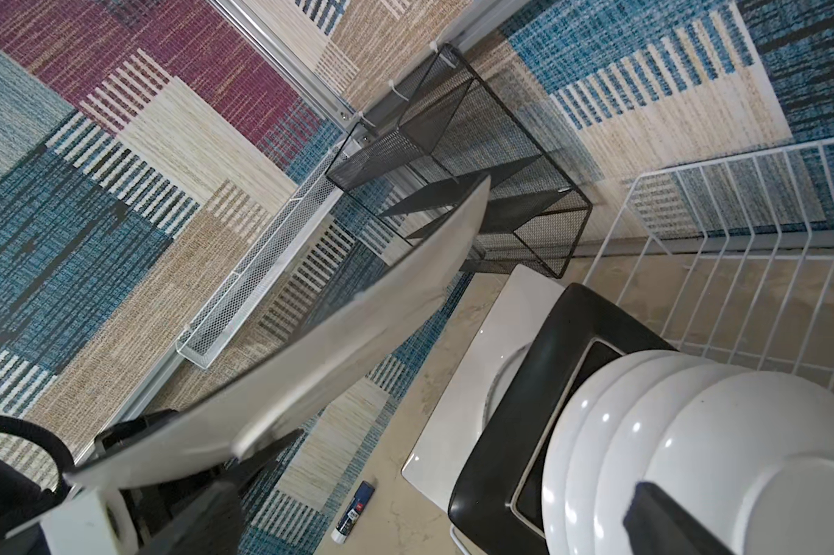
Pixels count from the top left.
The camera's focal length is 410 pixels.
From the tips of the fingers, how far forward along the approach axis is the plate at [602, 416]? -> around 14.8 cm
Should the end effector go left or right so it's aligned with the plate at [602, 416]? -> right
